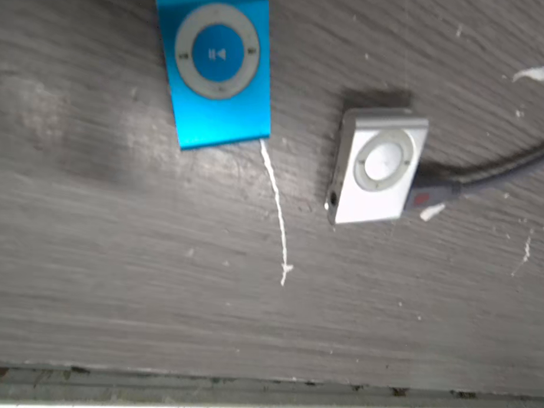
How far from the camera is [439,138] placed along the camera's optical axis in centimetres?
15.9

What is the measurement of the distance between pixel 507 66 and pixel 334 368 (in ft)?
0.529

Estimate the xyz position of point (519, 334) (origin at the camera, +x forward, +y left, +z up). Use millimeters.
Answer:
(268, -164, -82)

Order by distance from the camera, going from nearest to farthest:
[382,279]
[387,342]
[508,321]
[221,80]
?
[221,80]
[382,279]
[387,342]
[508,321]

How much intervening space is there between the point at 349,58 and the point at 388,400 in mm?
226

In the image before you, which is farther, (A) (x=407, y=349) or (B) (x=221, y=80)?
(A) (x=407, y=349)

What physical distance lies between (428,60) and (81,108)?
0.112 meters

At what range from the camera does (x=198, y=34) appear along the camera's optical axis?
101 mm

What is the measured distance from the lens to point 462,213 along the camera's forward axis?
18.6 cm

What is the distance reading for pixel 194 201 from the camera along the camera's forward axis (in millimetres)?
139

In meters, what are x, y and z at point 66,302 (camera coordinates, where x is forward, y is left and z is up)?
(0.145, 0.078, -0.035)

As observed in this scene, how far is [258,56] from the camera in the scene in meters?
0.108

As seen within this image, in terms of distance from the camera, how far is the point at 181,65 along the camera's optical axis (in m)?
0.103

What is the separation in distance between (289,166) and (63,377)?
0.134 metres

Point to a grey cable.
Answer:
(531, 157)

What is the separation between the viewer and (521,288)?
238 mm

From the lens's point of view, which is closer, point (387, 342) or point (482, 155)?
point (482, 155)

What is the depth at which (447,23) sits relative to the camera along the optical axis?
5.27 inches
